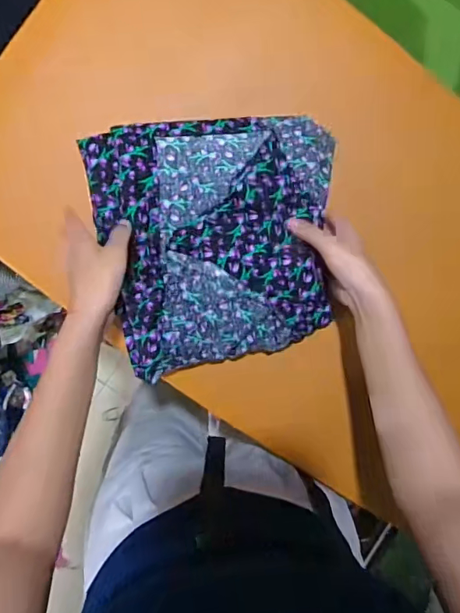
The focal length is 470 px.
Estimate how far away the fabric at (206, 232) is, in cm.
50.3
